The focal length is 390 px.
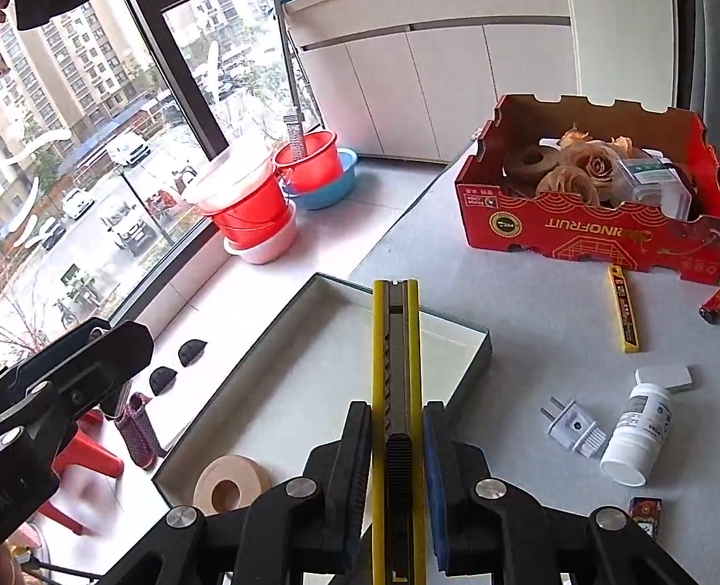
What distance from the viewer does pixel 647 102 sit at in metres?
0.682

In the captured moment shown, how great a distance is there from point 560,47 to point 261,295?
1273 millimetres

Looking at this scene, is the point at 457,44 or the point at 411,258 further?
the point at 457,44

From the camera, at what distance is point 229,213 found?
1.342 m

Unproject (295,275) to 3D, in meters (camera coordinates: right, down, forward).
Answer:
(-0.235, -0.062, 1.399)

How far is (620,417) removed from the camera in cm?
24.6

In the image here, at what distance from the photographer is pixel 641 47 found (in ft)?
1.934

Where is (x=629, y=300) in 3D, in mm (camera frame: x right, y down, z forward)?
(249, 4, 302)

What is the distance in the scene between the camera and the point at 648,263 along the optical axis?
0.311 meters

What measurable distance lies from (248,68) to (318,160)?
0.591 meters

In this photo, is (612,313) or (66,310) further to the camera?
(66,310)

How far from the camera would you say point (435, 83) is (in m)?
1.208

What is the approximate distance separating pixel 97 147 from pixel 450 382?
1525 millimetres

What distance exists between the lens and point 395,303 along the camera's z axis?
0.441 feet

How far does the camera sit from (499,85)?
3.468 ft

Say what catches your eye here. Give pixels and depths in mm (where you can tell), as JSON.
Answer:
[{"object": "plug", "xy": [573, 424], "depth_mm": 245}, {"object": "yellow blade case", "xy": [623, 316], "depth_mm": 293}, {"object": "white bottle", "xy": [637, 431], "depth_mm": 203}, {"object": "yellow utility knife", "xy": [393, 336], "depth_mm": 130}, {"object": "grey table", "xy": [710, 513]}, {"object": "red cardboard box", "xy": [584, 234], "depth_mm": 331}]

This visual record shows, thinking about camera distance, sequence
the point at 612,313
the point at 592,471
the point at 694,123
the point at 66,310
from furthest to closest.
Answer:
the point at 66,310 → the point at 694,123 → the point at 612,313 → the point at 592,471

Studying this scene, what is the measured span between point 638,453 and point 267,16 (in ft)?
6.493
